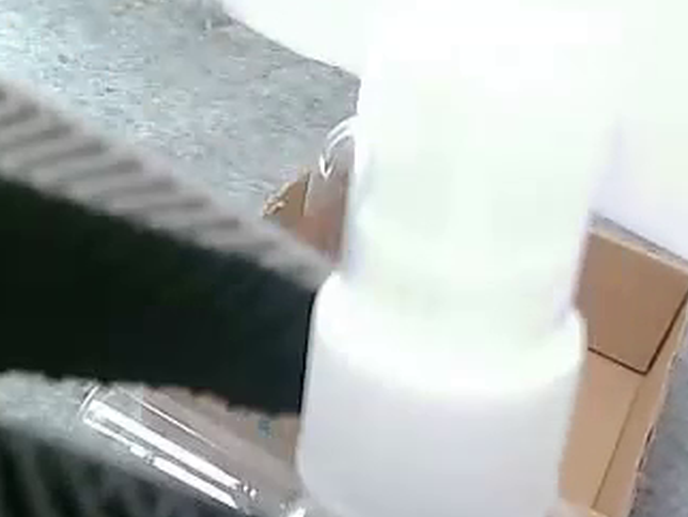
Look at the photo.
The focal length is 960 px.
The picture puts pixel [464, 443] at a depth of eight centimetres.
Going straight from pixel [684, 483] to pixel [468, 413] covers thirty-three centimetres.
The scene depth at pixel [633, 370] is forty-two centimetres.
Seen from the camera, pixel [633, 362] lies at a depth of forty-one centimetres.
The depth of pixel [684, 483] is thirty-eight centimetres.
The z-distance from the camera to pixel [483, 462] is eight centimetres.
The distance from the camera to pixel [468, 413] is eight centimetres.
